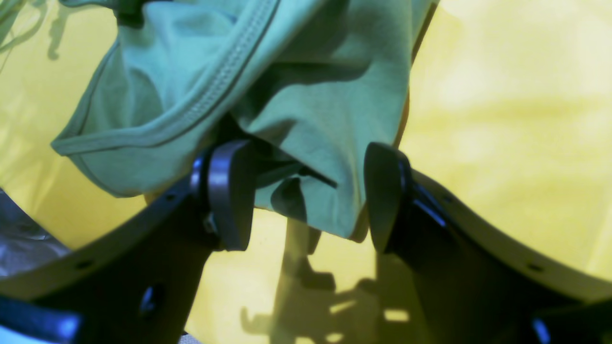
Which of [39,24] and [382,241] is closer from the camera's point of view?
[382,241]

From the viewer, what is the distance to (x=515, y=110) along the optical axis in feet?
0.544

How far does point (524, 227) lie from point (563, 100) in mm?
83

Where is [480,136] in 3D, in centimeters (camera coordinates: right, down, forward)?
(11.2, -2.3, 16.8)

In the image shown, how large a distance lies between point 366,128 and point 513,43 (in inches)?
4.83

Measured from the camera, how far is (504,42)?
17.1 cm

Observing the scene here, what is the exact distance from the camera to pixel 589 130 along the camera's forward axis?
15.7 cm

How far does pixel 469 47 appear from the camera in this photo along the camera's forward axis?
0.572 ft

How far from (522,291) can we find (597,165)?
173mm

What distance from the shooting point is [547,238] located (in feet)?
0.511

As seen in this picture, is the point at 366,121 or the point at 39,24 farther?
the point at 39,24

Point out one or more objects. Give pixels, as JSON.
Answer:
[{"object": "T-shirt", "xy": [311, 96]}]

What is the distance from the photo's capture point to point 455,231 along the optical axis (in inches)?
2.55

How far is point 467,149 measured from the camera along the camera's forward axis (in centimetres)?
16.9

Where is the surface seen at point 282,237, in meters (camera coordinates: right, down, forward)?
(-0.017, 0.046, 0.183)

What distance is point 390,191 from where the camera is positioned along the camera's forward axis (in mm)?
89

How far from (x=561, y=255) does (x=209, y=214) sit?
19.8 centimetres

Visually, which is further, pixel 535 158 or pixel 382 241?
pixel 535 158
